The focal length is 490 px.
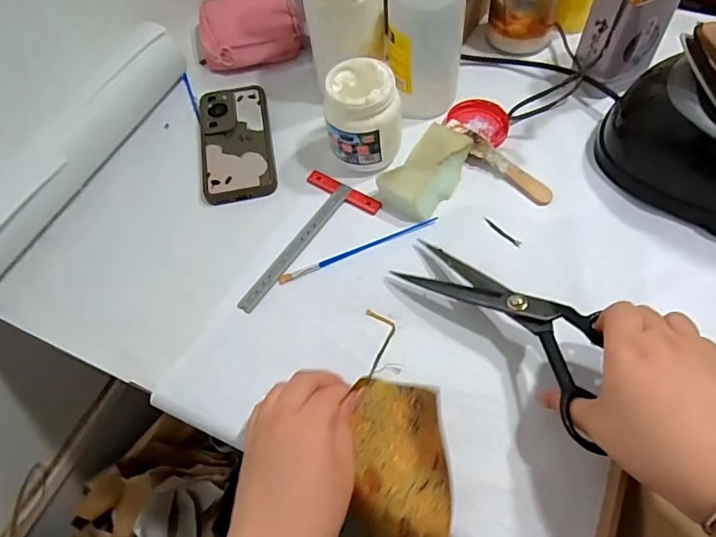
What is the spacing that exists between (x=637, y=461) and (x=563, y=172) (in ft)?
1.056

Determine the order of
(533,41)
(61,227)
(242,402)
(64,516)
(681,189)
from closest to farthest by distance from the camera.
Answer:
(242,402), (681,189), (61,227), (533,41), (64,516)

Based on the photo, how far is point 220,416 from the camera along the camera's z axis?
16.58 inches

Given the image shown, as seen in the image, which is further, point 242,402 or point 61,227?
point 61,227

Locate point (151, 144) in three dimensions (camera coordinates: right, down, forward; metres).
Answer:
(-0.237, -0.142, 0.586)

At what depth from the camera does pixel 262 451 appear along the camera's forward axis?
332mm

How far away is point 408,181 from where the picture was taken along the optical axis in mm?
489

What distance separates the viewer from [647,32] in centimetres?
50.9

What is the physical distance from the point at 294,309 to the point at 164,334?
12.5cm

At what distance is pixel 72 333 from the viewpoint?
18.90 inches

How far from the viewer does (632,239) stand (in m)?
0.467

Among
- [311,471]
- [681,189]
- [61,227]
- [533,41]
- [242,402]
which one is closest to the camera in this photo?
[311,471]

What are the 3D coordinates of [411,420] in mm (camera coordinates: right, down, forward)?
(41, 116, 374)

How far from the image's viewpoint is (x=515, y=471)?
37.7 cm

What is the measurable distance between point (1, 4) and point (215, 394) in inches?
15.63

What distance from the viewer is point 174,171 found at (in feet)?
1.846

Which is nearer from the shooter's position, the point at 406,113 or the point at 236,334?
the point at 236,334

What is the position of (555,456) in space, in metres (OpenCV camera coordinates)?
(0.155, 0.148, 0.378)

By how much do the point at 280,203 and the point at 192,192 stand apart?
0.320 ft

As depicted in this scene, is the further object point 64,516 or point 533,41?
point 64,516

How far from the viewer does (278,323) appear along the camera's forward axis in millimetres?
464

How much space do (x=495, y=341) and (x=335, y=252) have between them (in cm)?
17.5

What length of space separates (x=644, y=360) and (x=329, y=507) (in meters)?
0.224
